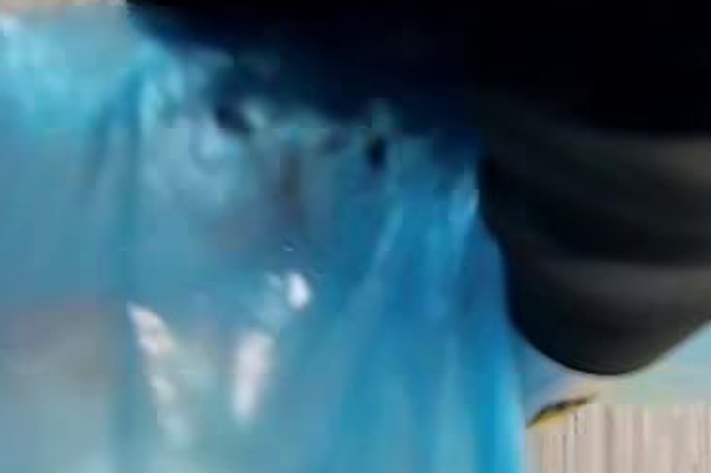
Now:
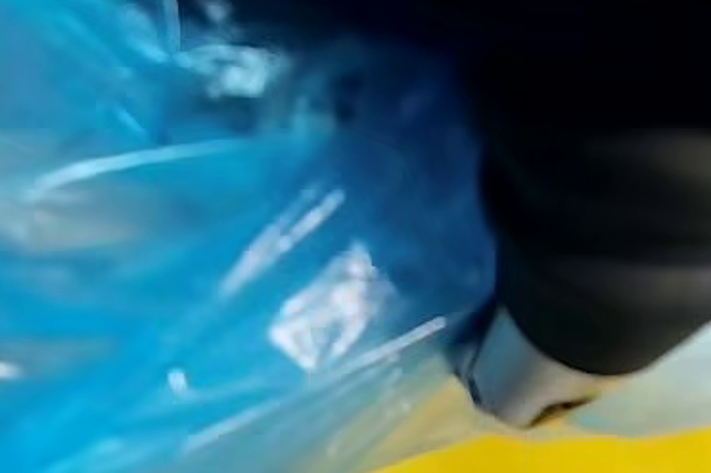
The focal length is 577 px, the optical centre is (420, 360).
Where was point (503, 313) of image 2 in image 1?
on the gripper
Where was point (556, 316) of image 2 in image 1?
on the gripper
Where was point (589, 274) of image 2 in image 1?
on the gripper
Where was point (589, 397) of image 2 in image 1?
on the gripper
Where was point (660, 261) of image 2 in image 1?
on the gripper
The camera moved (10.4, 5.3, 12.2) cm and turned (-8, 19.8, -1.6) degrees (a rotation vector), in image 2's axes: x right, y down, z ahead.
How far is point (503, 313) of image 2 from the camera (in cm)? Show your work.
Same point in image 1: it moves with the camera, so can't triangulate
Depth ≈ 8.8 cm
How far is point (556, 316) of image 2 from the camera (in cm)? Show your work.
Same point in image 1: it moves with the camera, so can't triangulate
Depth ≈ 7.5 cm
